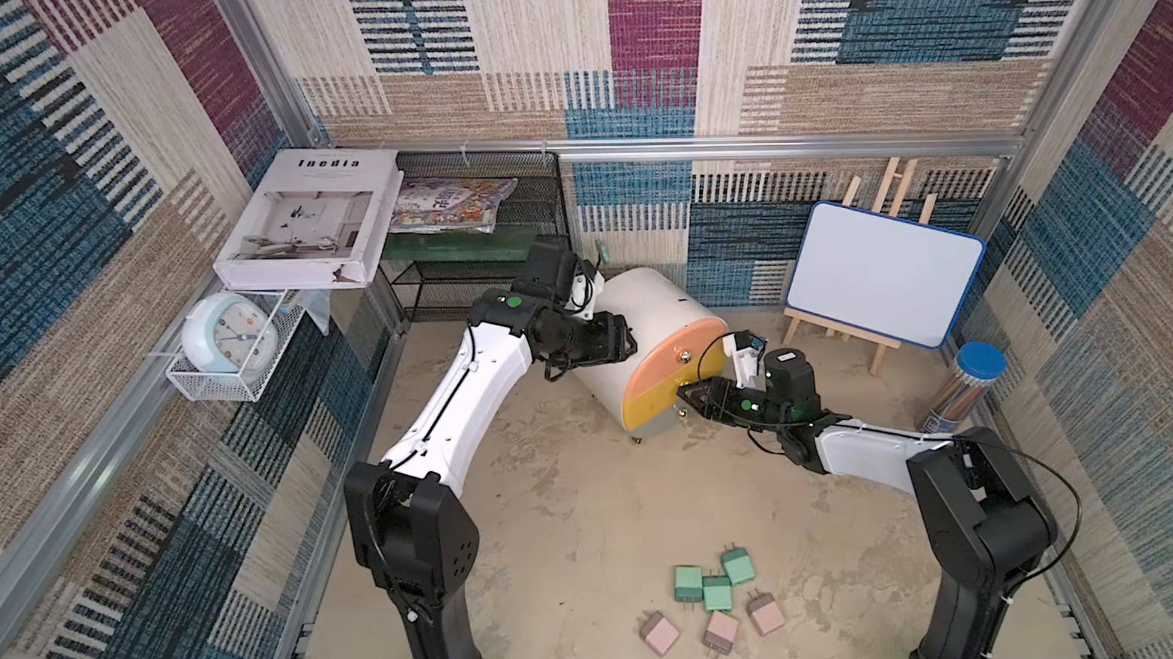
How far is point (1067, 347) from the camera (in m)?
0.902
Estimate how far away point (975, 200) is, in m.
1.071
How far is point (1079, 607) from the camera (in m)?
0.888
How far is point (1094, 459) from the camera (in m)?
0.851
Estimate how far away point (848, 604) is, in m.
0.853
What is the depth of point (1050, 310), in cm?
93.8
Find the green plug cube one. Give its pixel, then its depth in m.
(739, 568), 0.865 m
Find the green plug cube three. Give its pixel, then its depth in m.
(717, 589), 0.846 m
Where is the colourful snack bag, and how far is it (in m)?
(424, 203), 0.860 m
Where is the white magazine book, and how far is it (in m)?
(315, 218), 0.762 m
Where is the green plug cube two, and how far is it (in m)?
(689, 586), 0.843 m
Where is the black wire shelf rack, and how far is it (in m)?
(427, 275), 1.170 m
